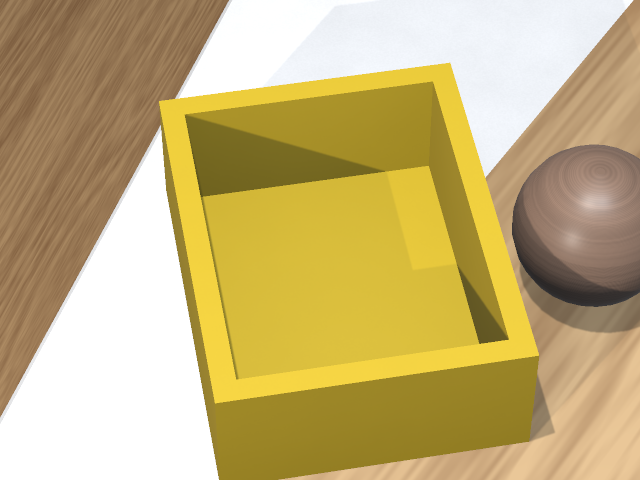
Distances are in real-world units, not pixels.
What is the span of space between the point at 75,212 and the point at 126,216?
1.125 m

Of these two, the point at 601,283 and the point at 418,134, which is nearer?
the point at 601,283

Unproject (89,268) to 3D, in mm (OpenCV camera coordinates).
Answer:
(-80, 10, 794)

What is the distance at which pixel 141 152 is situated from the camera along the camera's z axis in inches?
77.56

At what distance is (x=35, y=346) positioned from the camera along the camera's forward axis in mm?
1834

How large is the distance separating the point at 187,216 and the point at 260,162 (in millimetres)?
63

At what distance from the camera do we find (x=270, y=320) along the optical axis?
77.4 cm

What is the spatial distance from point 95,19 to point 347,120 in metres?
1.309

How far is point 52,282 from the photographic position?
1877mm

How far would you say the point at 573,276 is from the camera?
0.749 metres

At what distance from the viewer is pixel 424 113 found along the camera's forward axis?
79.8cm

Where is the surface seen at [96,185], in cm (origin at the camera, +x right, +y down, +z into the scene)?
(-19.1, -4.7, 194.6)

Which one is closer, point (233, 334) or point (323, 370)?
point (323, 370)

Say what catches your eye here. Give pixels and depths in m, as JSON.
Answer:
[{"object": "ball", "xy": [582, 225], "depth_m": 0.742}]

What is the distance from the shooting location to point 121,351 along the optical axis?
771mm

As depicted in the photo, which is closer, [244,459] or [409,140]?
[244,459]

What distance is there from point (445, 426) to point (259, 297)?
3.49 inches

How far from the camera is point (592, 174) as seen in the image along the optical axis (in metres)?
0.747
